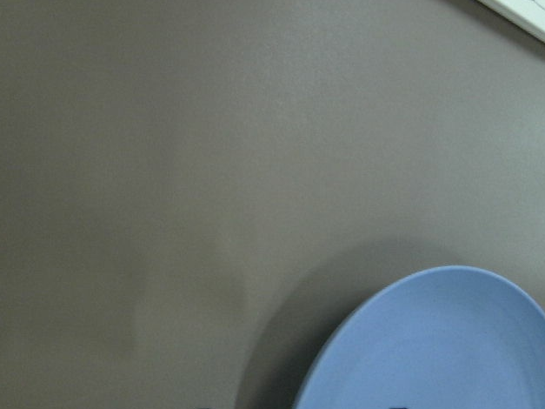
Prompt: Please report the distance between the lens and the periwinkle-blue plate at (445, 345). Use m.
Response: 0.258 m

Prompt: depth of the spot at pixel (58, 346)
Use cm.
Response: 17.8 cm

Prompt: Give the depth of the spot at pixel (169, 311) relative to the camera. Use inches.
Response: 7.8 in

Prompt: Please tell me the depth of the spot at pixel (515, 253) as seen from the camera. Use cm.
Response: 29.5 cm

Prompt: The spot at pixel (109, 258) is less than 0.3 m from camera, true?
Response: Yes

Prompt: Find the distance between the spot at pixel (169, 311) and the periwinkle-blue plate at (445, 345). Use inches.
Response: 6.9 in

